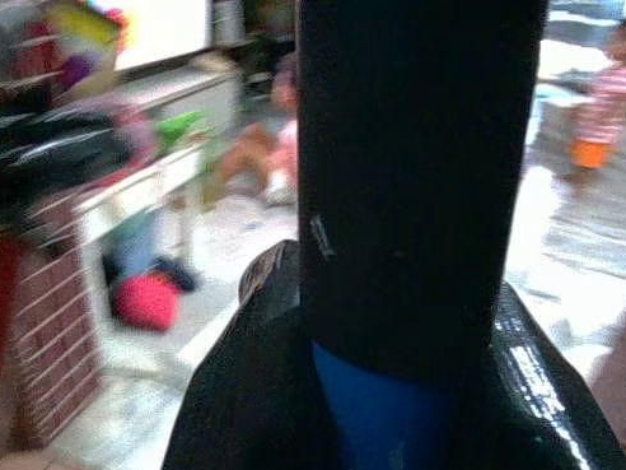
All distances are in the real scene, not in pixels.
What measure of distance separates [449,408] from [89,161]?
28.7 cm

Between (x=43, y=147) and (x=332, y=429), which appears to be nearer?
(x=332, y=429)

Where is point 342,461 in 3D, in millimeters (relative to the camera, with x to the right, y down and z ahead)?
(4, 28, 64)

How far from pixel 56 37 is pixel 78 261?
1.210ft

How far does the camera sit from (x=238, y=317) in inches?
2.68

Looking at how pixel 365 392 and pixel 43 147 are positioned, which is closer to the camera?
pixel 365 392

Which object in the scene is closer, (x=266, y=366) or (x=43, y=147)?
(x=266, y=366)

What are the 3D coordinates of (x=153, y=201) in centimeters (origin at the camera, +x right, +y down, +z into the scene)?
(-33.5, -6.9, 110.2)

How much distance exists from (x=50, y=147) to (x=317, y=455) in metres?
0.275

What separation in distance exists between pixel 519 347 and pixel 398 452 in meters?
0.020

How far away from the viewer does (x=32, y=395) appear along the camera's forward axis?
2.967ft

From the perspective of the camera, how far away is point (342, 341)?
5.9cm

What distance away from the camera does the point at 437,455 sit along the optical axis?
0.063m

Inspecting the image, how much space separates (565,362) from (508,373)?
10 millimetres

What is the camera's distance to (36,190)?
28.6 cm

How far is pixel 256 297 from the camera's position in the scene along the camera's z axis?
0.070m

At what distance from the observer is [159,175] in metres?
1.114

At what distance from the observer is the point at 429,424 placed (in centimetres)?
6.1

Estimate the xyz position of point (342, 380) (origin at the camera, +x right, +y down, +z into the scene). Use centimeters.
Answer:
(0.4, 1.7, 6.0)

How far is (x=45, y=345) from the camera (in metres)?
0.894

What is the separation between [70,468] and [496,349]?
1075mm
